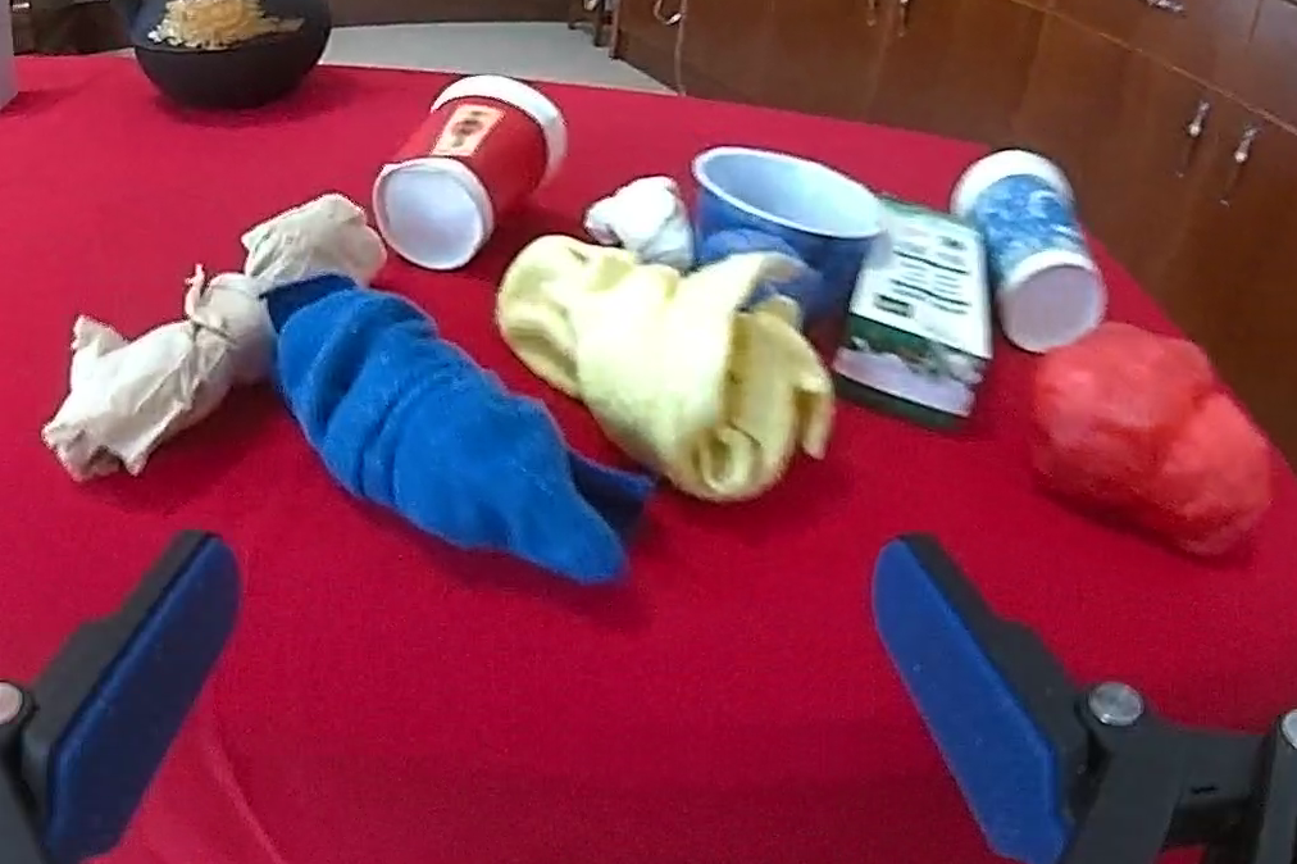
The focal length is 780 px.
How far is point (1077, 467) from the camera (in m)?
0.222
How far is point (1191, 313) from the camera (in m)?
0.921
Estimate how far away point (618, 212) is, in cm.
34.1
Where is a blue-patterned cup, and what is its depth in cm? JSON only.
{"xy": [1034, 245], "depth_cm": 30.4}
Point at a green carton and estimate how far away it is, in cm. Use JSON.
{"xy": [919, 309], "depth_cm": 26.8}
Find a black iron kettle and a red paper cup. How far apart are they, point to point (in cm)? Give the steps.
Black iron kettle: pixel (230, 27), depth: about 45.6 cm
Red paper cup: pixel (473, 168), depth: about 31.9 cm
Difference across the image: about 21.8 cm
Depth difference = 45.6 - 31.9 = 13.7 cm
Total distance = sqrt(difference across the image^2 + depth difference^2) = sqrt(21.8^2 + 13.7^2) = 25.7 cm
